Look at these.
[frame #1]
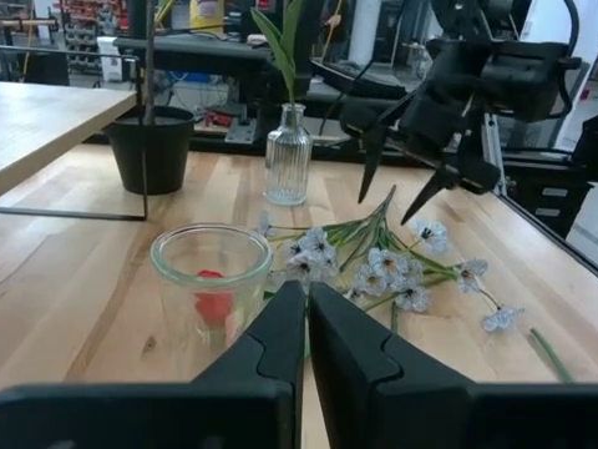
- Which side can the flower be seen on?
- Right
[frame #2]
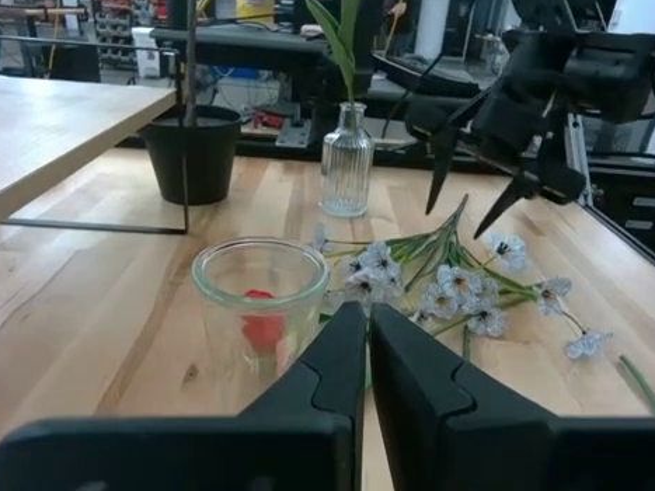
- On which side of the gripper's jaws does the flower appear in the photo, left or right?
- Right
